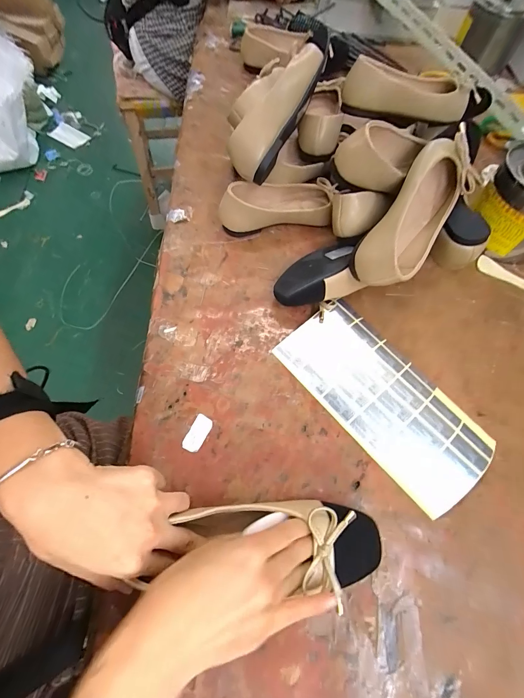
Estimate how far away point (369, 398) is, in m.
0.356
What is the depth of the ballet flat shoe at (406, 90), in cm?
47.6
